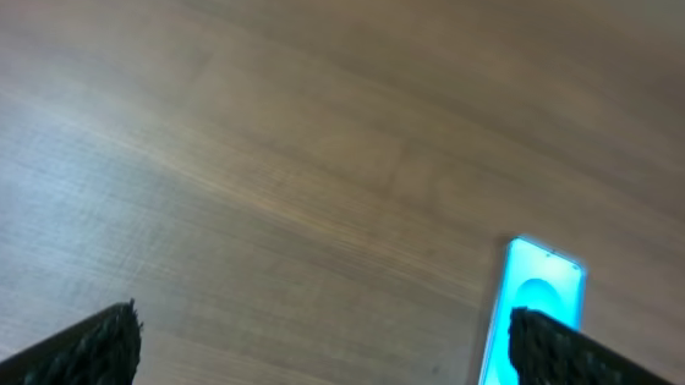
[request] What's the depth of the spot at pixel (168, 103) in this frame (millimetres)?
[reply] roughly 278 millimetres
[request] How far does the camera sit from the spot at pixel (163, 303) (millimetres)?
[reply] roughly 239 millimetres
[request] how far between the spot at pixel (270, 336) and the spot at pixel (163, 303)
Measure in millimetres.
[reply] roughly 69 millimetres
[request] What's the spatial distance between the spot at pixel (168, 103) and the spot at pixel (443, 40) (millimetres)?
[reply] roughly 252 millimetres
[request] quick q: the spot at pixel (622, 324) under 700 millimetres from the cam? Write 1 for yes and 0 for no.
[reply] 1
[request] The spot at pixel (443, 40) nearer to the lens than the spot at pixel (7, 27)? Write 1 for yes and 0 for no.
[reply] 0
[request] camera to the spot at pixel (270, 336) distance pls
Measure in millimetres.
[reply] roughly 251 millimetres
